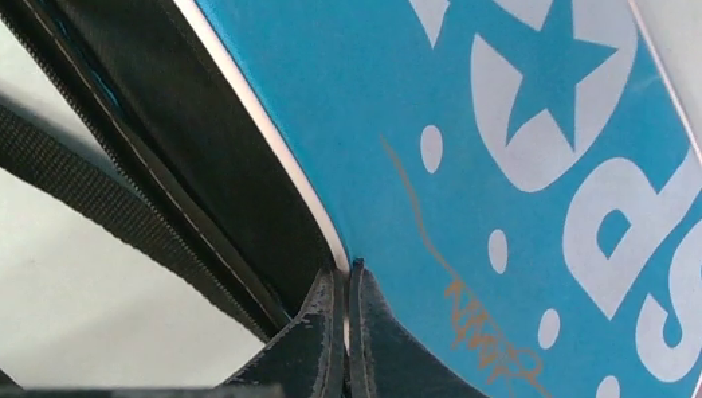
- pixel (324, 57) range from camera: 0.188 m
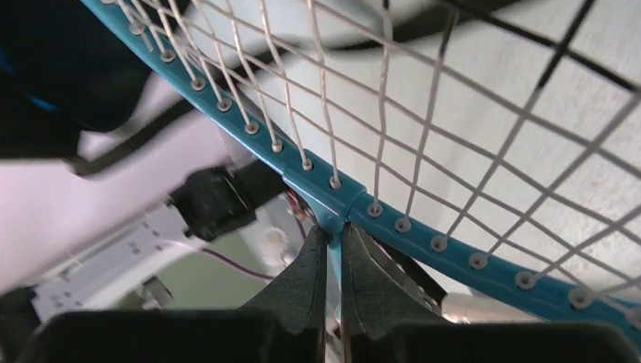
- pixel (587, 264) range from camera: 0.193 m
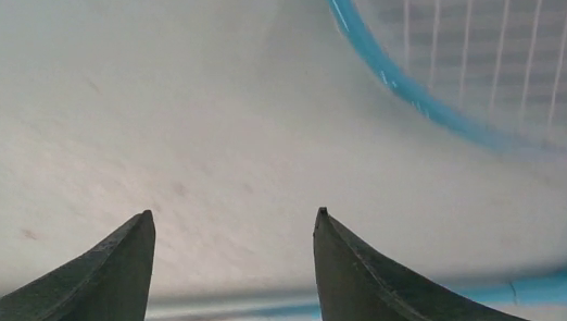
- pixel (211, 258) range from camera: 0.210 m
